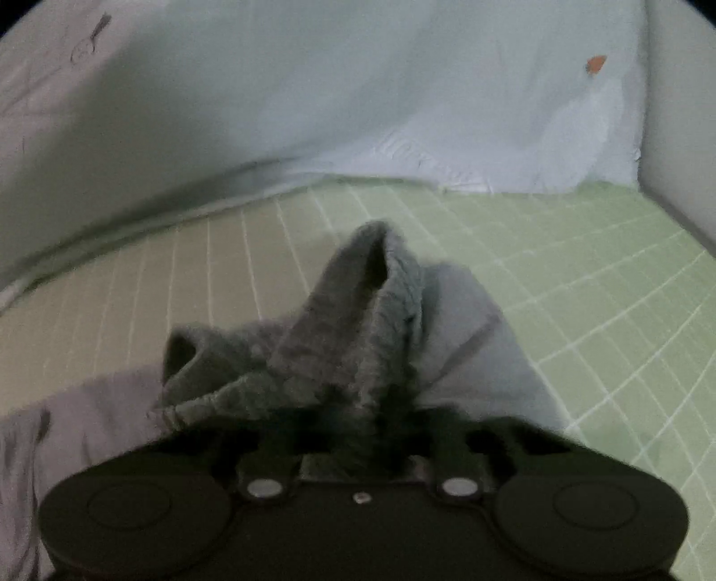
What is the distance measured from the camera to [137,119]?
0.687ft

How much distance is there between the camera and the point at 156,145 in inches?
9.25

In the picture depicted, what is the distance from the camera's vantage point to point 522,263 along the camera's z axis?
249 millimetres

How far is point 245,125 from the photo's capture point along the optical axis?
10.22 inches

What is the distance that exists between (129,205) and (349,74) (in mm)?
250

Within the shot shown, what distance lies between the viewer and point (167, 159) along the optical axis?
249mm

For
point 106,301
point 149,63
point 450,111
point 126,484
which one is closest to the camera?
point 126,484

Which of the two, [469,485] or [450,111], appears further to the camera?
[450,111]

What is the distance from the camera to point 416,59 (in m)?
0.26

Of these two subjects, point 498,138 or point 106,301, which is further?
point 498,138

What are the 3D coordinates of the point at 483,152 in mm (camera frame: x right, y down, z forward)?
(131, -178, 327)

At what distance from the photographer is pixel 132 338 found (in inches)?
8.25

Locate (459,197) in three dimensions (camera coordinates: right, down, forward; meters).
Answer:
(0.097, -0.118, 0.320)

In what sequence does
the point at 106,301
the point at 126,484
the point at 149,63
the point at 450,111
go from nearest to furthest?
the point at 126,484, the point at 149,63, the point at 106,301, the point at 450,111

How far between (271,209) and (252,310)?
13.3 centimetres

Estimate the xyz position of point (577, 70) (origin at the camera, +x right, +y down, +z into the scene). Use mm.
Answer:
(290, -331, 296)

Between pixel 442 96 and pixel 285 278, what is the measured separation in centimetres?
25.4

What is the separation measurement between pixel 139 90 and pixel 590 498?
35.7 centimetres

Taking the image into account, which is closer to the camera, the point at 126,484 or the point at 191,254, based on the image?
the point at 126,484

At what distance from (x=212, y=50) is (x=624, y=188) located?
556 mm

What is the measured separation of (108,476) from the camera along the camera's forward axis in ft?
0.16

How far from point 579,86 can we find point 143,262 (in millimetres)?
577

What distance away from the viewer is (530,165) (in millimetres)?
338
